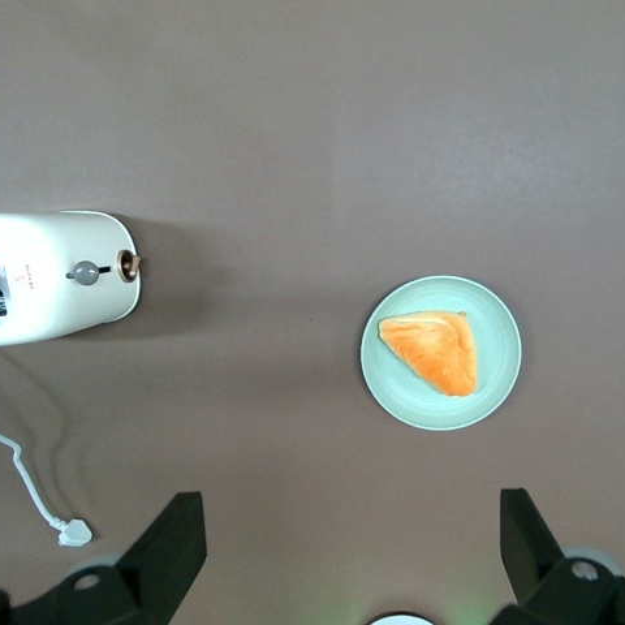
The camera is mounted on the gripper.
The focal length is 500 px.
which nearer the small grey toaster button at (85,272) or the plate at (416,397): small grey toaster button
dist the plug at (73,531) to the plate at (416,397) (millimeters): 507
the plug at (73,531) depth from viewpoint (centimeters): 68.2
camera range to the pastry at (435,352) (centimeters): 60.9
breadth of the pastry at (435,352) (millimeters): 102
